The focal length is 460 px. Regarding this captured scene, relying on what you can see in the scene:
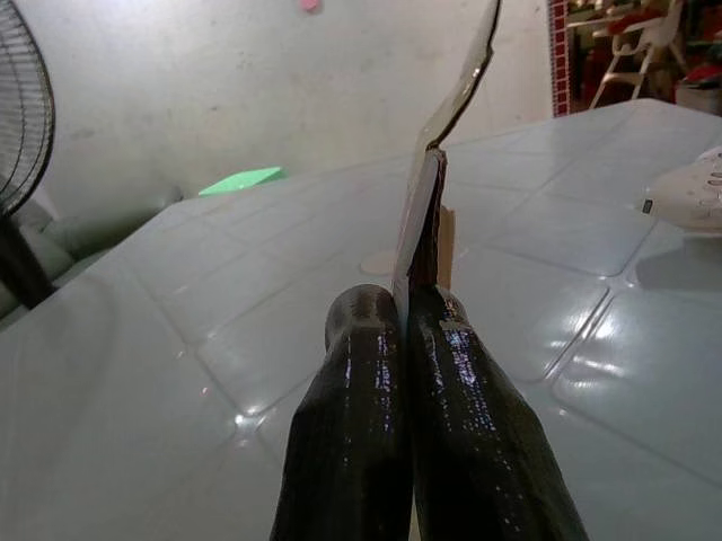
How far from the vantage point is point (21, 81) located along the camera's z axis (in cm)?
54.9

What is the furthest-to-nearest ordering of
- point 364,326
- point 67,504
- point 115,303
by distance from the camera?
point 115,303
point 67,504
point 364,326

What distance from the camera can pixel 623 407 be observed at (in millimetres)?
185

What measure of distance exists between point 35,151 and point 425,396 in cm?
69.7

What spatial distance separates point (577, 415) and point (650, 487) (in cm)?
3.7

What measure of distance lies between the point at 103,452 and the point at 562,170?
1.499 feet

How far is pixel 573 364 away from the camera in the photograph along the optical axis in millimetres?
214

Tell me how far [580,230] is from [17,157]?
2.228ft

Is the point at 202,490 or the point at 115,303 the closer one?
the point at 202,490

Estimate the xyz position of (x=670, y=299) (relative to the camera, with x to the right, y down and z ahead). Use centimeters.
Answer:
(16.0, 1.5, 23.8)

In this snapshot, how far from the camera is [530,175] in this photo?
483 millimetres

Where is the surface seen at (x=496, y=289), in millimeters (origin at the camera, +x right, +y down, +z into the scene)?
(84, 12, 290)

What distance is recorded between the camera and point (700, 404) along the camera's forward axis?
17.8cm

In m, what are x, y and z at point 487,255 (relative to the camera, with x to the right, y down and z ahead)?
(0.090, -0.011, 0.336)

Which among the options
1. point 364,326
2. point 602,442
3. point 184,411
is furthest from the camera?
point 184,411

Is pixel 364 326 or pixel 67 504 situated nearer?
pixel 364 326

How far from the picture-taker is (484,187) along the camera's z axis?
1.572ft

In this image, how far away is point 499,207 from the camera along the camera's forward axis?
417 mm

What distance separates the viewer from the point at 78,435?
10.13 inches

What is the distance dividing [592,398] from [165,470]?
0.20 metres

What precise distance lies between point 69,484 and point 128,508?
1.85 inches

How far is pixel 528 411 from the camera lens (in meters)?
0.07

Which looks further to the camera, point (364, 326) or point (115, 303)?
point (115, 303)
